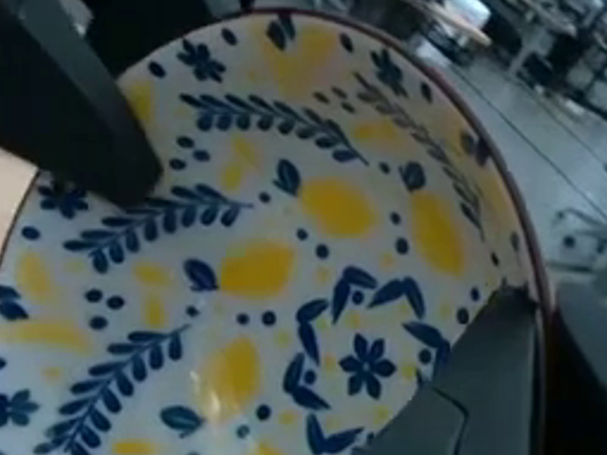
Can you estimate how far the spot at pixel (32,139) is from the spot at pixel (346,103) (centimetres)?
5.4
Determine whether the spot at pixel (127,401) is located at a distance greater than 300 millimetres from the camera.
no
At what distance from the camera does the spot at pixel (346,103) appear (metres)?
0.133
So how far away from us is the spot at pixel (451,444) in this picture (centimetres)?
6.1
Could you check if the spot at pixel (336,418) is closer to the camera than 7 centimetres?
no
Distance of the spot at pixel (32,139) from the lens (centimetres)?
14.0
